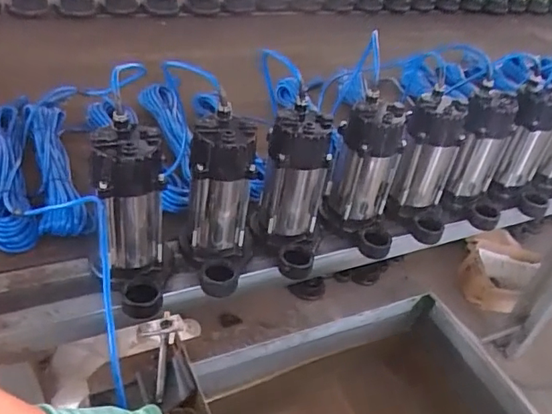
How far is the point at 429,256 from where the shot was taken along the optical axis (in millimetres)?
2017

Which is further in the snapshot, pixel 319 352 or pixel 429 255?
pixel 429 255

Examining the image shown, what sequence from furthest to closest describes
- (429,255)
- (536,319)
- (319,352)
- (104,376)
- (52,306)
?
(429,255)
(536,319)
(319,352)
(52,306)
(104,376)

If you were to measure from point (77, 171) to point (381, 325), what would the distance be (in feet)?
2.095

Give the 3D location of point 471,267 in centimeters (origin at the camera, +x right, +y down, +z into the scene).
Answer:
(71.5, 22.1, 189.2)

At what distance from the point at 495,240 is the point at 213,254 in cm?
151.8

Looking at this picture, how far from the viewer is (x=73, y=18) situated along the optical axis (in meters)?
1.440

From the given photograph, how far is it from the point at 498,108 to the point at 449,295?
121.4 cm

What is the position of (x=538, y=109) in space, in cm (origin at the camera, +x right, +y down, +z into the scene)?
(47.9, -17.8, 94.7)

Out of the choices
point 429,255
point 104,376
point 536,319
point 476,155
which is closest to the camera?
point 104,376

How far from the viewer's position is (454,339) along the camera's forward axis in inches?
32.63

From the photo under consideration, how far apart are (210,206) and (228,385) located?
0.272m

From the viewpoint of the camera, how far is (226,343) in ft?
2.369

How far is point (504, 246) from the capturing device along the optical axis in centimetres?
199.8

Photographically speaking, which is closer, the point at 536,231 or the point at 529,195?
the point at 529,195

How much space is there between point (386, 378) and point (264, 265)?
1.303 feet

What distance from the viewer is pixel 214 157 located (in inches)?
28.62

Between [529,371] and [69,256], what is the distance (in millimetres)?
1549

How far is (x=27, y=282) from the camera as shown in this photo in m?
0.760

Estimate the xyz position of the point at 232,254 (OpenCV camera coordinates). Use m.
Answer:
(-0.068, 0.074, 0.818)

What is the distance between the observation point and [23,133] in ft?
3.145

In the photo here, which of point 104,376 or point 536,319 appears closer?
point 104,376

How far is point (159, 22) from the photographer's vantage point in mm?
1492
